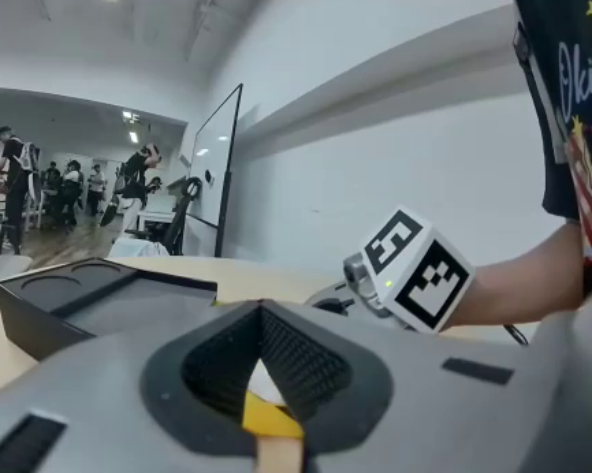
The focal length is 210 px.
What's the distance from my viewpoint to the surface at <111, 47>?
1) 0.4 m
2) 0.7 m
3) 1.4 m
3)
Compute the depth of the surface at <241, 141> in camera coordinates.
1) 1.5 m
2) 0.9 m
1)
please estimate depth for the surface at <66, 234>
1) 2.3 m
2) 3.4 m
3) 1.6 m
1)
What's the depth to the surface at <118, 82>?
1) 2.6 m
2) 1.6 m
3) 4.0 m
2)
Give me the range from the camera to the surface at <103, 97>.
1) 1.0 m
2) 1.6 m
2)
How far is the surface at <166, 238> from me, looking through this camera?
1) 1.3 m
2) 2.2 m
1)
